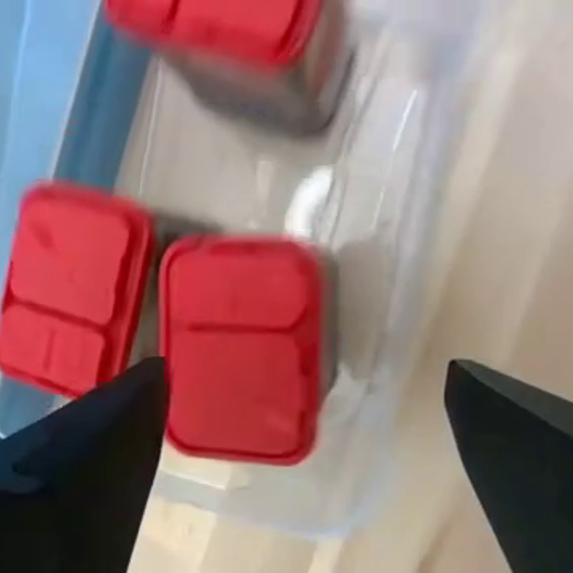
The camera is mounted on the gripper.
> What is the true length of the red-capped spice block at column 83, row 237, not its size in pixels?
61 millimetres
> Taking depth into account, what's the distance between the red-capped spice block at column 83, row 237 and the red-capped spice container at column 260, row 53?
70 millimetres
